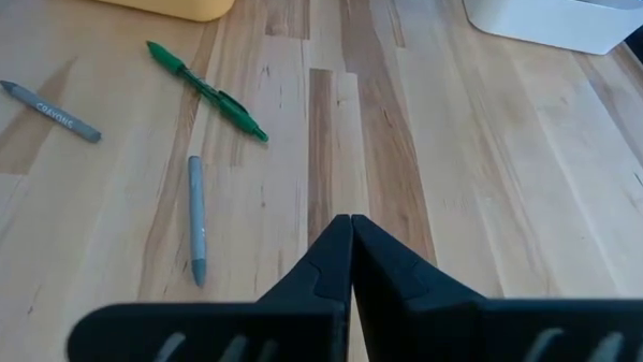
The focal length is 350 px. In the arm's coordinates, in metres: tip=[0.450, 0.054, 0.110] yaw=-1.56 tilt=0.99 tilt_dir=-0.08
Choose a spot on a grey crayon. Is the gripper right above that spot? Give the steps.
Grey crayon: pixel (17, 91)
Spot straight below the gripper: (309, 315)
Offset right in the picture ≈ -0.217 m
Offset up in the picture ≈ 0.138 m
Picture right, in the arm's axes = (cos(yaw), sin(yaw)) = (cos(-1.56), sin(-1.56)) = (0.011, -1.000)
Picture up, in the arm's axes = (-sin(yaw), cos(yaw)) = (1.000, 0.011)
Move = offset right × picture right + offset up × picture up = -0.217 × (0.011, -1.000) + 0.138 × (1.000, 0.011) = (0.136, 0.219) m
Goal = tip + move = (0.450, 0.054) + (0.136, 0.219) = (0.586, 0.273) m
Length of the move = √(0.136² + 0.219²) = 0.258 m
Lined up (within 0.02 m)? 0.258 ≥ 0.02, so no
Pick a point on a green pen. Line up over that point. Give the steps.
Green pen: pixel (232, 110)
Spot straight below the gripper: (309, 315)
Offset right in the picture ≈ -0.065 m
Offset up in the picture ≈ 0.143 m
Picture right, in the arm's axes = (cos(yaw), sin(yaw)) = (cos(-1.56), sin(-1.56)) = (0.011, -1.000)
Picture up, in the arm's axes = (-sin(yaw), cos(yaw)) = (1.000, 0.011)
Move = offset right × picture right + offset up × picture up = -0.065 × (0.011, -1.000) + 0.143 × (1.000, 0.011) = (0.142, 0.067) m
Goal = tip + move = (0.450, 0.054) + (0.142, 0.067) = (0.592, 0.121) m
Length of the move = √(0.142² + 0.067²) = 0.157 m
Lined up to begin with (within 0.02 m)? 0.157 ≥ 0.02, so no
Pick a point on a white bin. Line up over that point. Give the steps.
White bin: pixel (585, 24)
Spot straight below the gripper: (309, 315)
Offset right in the picture ≈ 0.288 m
Offset up in the picture ≈ 0.301 m
Picture right, in the arm's axes = (cos(yaw), sin(yaw)) = (cos(-1.56), sin(-1.56)) = (0.011, -1.000)
Picture up, in the arm's axes = (-sin(yaw), cos(yaw)) = (1.000, 0.011)
Move = offset right × picture right + offset up × picture up = 0.288 × (0.011, -1.000) + 0.301 × (1.000, 0.011) = (0.304, -0.285) m
Goal = tip + move = (0.450, 0.054) + (0.304, -0.285) = (0.754, -0.231) m
Length of the move = √(0.304² + (-0.285)²) = 0.417 m
Lined up to begin with (within 0.02 m)? 0.417 ≥ 0.02, so no
